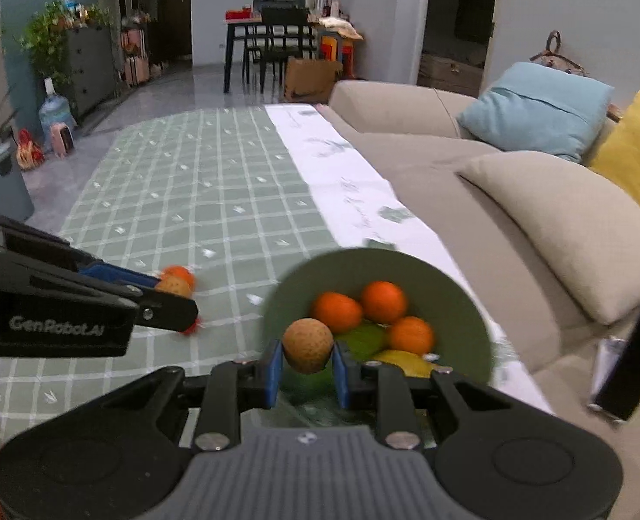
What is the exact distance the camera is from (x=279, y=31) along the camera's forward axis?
2.620 meters

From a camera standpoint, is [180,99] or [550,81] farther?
[180,99]

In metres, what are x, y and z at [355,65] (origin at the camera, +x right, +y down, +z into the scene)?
(0.332, -1.771, 2.559)

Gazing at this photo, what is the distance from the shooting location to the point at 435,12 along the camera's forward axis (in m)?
3.274

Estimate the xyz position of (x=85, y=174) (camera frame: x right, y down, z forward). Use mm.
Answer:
(-1305, -496, 1422)

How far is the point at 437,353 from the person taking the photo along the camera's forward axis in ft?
0.979

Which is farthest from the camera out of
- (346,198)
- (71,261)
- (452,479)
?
(346,198)

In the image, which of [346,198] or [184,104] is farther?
[184,104]

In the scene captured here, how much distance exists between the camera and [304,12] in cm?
225.2

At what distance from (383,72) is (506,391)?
250.8 centimetres

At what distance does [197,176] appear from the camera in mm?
566

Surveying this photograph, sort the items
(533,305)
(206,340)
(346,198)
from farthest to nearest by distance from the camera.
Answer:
(346,198) → (533,305) → (206,340)

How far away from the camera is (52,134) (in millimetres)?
1545

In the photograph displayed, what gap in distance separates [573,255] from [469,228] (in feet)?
0.603

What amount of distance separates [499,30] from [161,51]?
16.484ft

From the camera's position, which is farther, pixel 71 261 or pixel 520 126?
pixel 520 126

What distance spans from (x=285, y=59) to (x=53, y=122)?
2.157m

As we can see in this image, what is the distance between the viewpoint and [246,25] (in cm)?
233.6

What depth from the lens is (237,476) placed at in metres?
0.044

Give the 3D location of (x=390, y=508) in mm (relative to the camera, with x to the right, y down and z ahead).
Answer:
(11, 37, 38)

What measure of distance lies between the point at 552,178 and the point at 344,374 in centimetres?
60.6

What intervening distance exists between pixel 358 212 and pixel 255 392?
0.439m

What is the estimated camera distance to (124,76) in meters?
3.150
